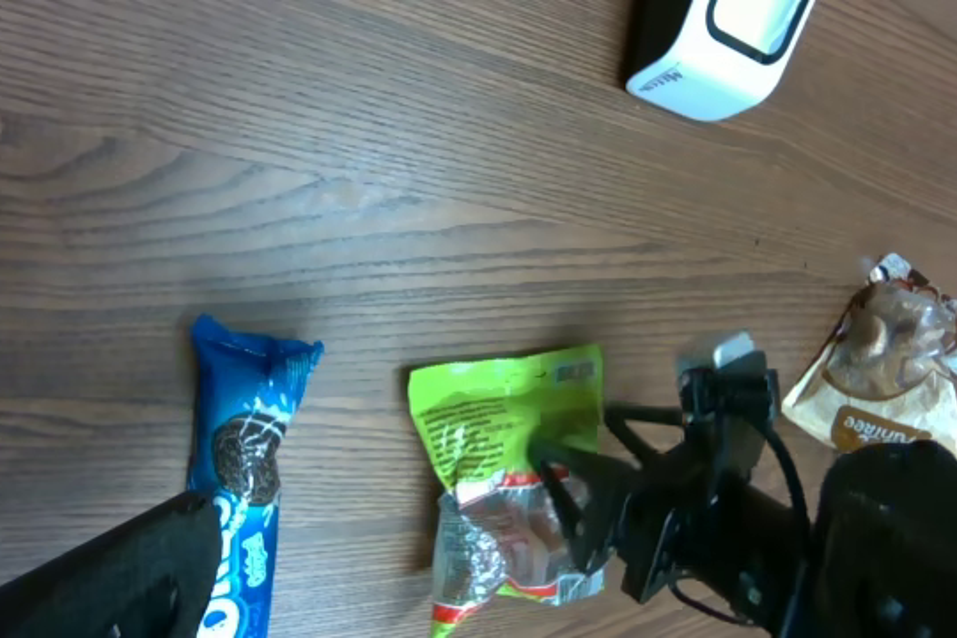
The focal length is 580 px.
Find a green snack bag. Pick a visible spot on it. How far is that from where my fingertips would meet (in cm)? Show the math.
Where the fingertips would meet: pixel (508, 524), depth ≈ 9.5 cm
Green snack bag: pixel (490, 401), depth ≈ 36.6 cm
Ahead = object depth - fingertip depth = 36.6 - 9.5 = 27.1 cm
Right of the fingertips ≈ -1.5 cm
Down from the fingertips ≈ 1.7 cm
Straight-line distance = sqrt(ahead^2 + right^2 + down^2) = sqrt(27.1^2 + (-1.5)^2 + 1.7^2) = 27.2 cm
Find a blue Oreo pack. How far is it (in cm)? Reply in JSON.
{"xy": [257, 365], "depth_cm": 27.3}
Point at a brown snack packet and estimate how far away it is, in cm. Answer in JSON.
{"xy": [872, 396], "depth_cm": 48.5}
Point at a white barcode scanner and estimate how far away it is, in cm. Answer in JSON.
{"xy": [711, 45], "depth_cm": 34.0}
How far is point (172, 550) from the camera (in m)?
0.074
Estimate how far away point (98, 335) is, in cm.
26.6
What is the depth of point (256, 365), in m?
0.273
